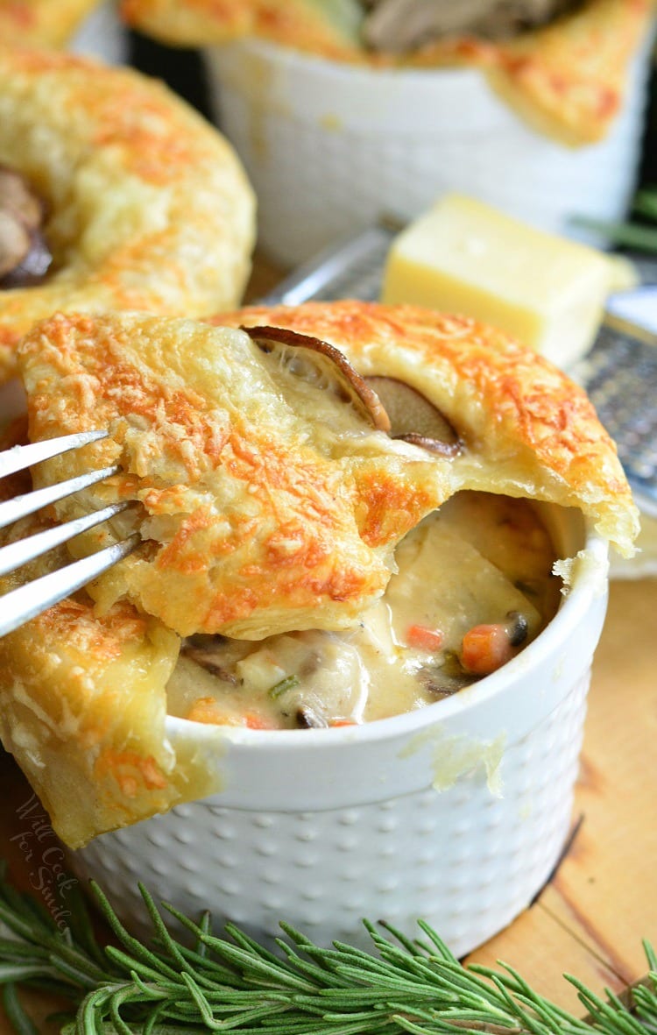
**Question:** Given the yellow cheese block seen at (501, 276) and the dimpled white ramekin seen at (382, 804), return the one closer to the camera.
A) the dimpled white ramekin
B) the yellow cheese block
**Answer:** A)

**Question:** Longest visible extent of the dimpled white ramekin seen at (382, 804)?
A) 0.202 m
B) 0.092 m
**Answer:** B)

